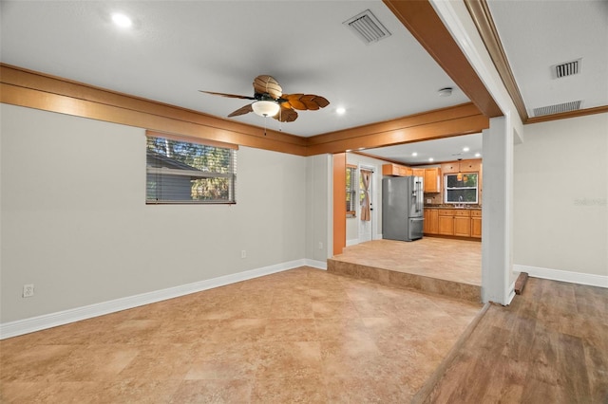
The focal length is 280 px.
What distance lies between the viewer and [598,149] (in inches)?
159

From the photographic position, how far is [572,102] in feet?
12.2

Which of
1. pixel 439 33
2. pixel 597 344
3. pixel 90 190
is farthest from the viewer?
pixel 90 190

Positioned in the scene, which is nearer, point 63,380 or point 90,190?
point 63,380

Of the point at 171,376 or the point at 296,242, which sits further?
the point at 296,242

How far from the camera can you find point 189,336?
2684mm

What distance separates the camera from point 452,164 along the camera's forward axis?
27.9 feet

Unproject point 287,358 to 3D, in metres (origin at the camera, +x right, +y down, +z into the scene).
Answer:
(-0.14, 1.30, 2.31)

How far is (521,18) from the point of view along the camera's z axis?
6.58 ft

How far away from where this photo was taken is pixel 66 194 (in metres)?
2.99

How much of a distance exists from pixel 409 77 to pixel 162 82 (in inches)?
103

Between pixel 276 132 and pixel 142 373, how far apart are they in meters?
3.98

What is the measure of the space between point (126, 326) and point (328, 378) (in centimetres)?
220

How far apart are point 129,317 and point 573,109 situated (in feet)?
21.2

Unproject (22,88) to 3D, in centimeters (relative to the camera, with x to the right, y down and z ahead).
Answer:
(-278, -112, 274)

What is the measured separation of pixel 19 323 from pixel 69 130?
6.60 feet

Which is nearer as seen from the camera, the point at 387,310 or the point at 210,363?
the point at 210,363

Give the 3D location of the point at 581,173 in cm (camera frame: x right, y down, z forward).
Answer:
(415, -43, 415)

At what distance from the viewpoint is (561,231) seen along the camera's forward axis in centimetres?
430

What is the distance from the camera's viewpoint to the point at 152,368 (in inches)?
85.4

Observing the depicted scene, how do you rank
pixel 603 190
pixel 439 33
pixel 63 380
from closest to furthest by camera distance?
pixel 439 33 < pixel 63 380 < pixel 603 190

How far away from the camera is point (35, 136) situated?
2.83 meters

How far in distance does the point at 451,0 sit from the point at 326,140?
379 cm
